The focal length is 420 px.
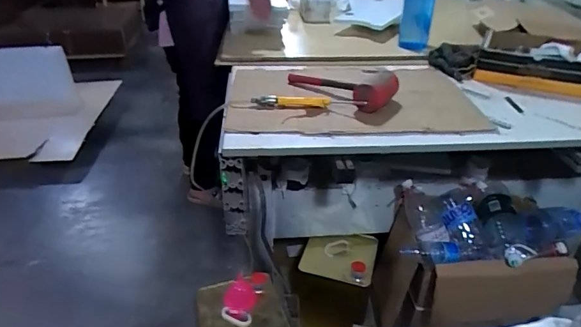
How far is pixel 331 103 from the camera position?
1069 millimetres

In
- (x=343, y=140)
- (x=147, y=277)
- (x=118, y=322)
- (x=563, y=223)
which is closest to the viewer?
(x=343, y=140)

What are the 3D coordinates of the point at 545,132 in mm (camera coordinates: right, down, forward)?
(604, -73, 991)

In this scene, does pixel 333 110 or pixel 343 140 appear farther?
pixel 333 110

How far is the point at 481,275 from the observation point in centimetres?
118.6

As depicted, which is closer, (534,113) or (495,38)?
(534,113)

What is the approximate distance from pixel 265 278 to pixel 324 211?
29.6cm

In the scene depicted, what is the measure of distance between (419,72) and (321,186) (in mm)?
489

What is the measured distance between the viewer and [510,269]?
116.9cm

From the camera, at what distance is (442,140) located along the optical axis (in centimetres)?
94.3

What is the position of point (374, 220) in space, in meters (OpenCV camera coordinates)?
(0.296, 0.199, 1.479)

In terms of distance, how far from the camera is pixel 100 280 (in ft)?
5.951

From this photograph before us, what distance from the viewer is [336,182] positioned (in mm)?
1360

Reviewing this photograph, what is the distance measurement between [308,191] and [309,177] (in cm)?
5.8

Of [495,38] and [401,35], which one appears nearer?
[495,38]

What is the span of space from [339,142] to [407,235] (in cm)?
52.4

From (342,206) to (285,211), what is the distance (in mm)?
195

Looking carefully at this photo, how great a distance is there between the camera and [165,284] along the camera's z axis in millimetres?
1688

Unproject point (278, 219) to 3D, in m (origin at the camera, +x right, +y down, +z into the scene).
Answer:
(-0.040, 0.192, 1.444)

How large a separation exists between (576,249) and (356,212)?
0.932 meters

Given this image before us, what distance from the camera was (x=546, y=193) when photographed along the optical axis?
1472 millimetres

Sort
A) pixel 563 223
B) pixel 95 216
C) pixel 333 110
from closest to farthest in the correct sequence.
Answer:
1. pixel 333 110
2. pixel 563 223
3. pixel 95 216

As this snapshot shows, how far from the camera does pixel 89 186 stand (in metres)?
2.605
